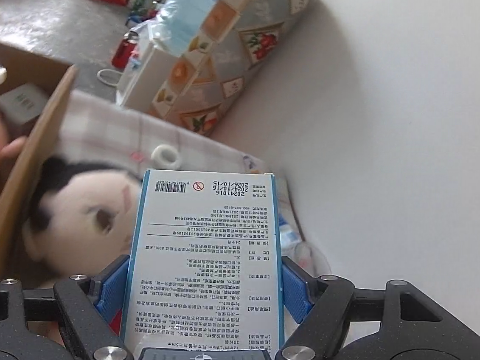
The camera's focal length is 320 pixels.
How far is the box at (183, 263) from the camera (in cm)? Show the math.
True size ~ 5.8 cm
Edge pixels: (130, 263), (280, 263)
Apparent size = 280 - 130 = 150 px
Depth = focal length * true size / apparent size = 320 * 5.8 / 150 = 12.4 cm
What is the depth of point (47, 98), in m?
0.357
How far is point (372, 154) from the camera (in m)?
0.498
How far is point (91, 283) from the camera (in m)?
0.098
